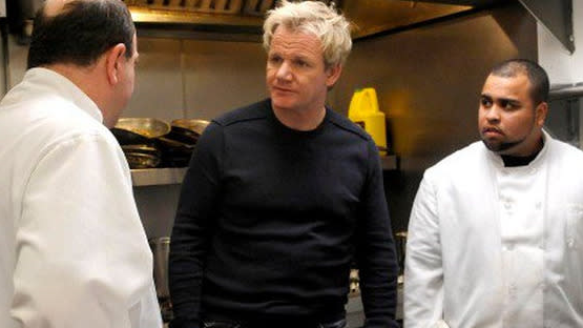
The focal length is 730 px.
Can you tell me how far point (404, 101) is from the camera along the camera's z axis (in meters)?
3.24

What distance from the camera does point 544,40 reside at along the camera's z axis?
2.69 metres

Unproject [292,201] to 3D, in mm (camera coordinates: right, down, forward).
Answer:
(2, 94, 1854)

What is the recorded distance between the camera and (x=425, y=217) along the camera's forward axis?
2.23 metres

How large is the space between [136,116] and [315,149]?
1291mm

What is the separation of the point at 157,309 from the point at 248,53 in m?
2.10

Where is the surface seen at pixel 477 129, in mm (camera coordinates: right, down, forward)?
(722, -132, 2907)

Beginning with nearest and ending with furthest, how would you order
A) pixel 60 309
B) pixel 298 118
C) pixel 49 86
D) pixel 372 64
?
pixel 60 309
pixel 49 86
pixel 298 118
pixel 372 64

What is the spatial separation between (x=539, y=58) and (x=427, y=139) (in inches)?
23.7

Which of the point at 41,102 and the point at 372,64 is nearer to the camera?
the point at 41,102

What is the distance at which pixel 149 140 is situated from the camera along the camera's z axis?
2584 millimetres

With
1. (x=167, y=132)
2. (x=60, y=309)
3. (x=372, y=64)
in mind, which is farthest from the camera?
(x=372, y=64)

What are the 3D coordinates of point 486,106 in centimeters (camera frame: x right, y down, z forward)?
(58, -17, 222)

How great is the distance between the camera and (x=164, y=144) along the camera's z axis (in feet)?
8.62

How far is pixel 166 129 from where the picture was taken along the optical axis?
9.02ft

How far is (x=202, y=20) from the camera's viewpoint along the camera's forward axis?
2971mm

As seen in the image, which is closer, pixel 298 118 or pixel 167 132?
pixel 298 118

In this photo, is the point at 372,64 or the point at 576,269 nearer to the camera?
the point at 576,269

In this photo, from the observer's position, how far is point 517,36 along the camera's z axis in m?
2.79

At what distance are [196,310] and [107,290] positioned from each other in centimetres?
75

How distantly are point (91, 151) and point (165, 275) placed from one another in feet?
5.20

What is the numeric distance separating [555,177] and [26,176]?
1.58 m

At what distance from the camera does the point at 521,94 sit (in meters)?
2.20
